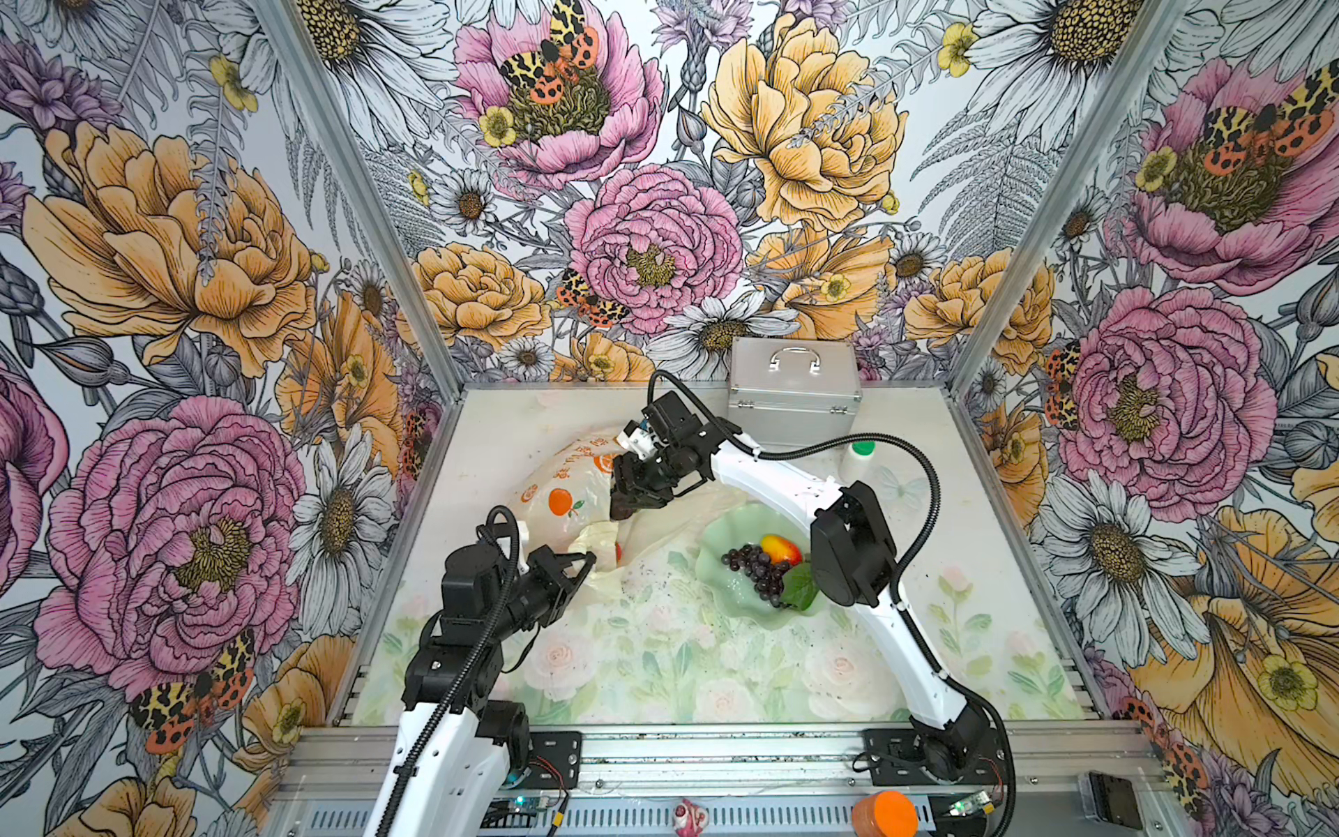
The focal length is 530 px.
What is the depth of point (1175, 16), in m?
0.727
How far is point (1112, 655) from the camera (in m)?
0.831
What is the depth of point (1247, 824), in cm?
63.8
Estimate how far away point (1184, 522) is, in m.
0.721
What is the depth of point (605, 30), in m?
0.772
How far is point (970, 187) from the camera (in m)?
0.940
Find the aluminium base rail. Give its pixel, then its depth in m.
(633, 779), 0.742 m
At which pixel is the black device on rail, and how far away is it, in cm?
(1105, 798), 70.5 cm
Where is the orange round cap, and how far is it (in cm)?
(876, 814), 62.6 cm
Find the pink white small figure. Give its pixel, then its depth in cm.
(690, 819), 66.7 cm
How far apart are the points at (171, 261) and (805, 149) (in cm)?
87.7
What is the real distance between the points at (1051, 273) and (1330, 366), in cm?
47.2
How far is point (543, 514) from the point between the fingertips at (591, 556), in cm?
11.5
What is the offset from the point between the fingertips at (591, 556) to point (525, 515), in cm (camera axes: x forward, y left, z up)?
5.5, 11.3, 5.0
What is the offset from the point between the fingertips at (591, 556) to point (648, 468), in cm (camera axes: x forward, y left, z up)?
7.4, -7.8, 12.3
